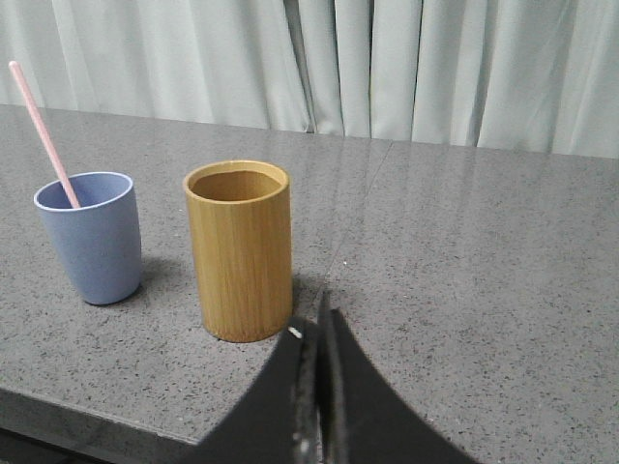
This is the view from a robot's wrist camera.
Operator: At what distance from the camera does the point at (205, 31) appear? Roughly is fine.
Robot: about 85 cm
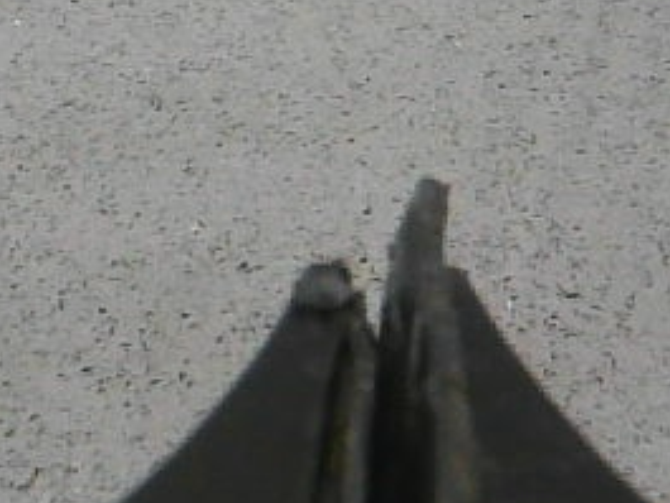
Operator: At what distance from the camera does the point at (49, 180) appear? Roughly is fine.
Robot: about 38 cm
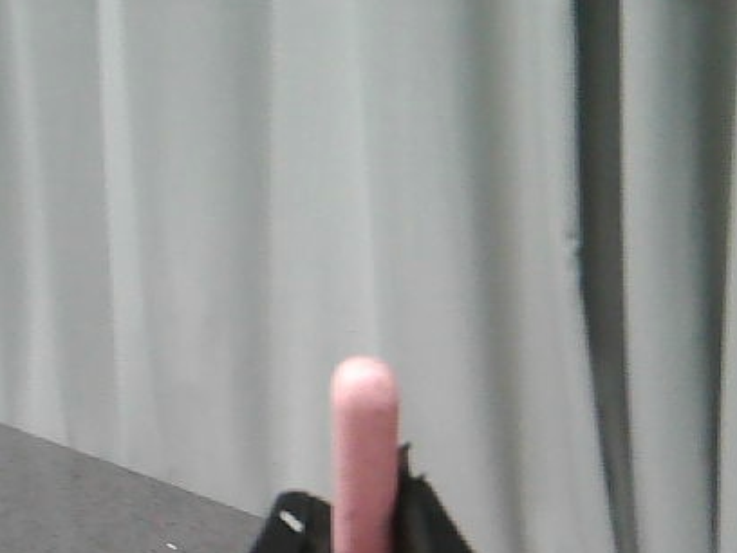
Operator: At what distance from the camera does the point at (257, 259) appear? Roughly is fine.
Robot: about 78 cm
